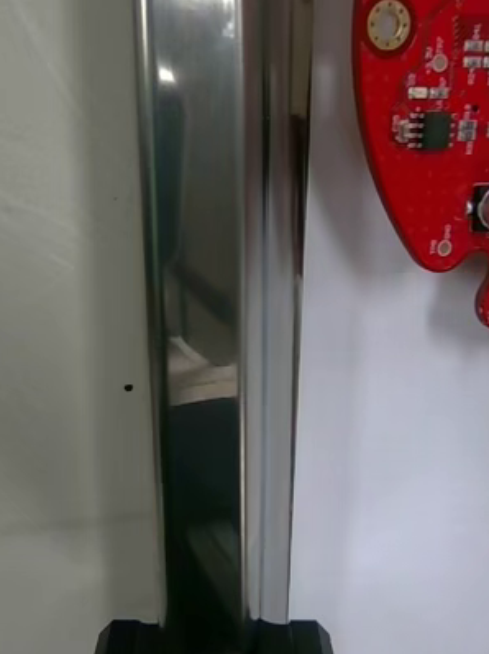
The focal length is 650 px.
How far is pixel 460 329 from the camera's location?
0.111 m

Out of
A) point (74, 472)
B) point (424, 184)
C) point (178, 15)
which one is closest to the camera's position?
point (178, 15)

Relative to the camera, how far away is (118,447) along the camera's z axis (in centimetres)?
10.9

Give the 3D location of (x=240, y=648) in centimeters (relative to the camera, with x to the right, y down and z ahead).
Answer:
(-0.1, 4.4, 8.9)

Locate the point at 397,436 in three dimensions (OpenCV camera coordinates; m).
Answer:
(0.027, 0.019, 0.115)

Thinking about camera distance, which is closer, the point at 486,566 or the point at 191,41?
the point at 191,41

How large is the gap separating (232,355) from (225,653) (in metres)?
0.043

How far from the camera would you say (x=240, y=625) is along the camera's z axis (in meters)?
0.088

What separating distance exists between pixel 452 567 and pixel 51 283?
0.091 metres

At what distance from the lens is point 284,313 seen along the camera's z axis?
10.4 cm

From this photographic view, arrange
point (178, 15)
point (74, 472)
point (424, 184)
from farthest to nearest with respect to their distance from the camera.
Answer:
point (74, 472) > point (424, 184) > point (178, 15)

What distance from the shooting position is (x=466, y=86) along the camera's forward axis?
0.285 ft

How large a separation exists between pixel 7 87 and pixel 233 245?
0.145 ft

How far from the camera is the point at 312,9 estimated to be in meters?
0.093

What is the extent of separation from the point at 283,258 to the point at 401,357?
2.8 centimetres

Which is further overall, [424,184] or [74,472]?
[74,472]

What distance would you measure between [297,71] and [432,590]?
0.098 meters

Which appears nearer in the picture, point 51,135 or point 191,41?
point 191,41

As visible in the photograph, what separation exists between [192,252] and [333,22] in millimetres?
46

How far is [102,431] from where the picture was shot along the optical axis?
10.8cm

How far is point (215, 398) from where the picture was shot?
0.079 m

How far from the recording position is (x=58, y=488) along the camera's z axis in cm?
11.0

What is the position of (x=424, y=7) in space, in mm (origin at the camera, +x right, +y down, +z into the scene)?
(23, -40, 82)
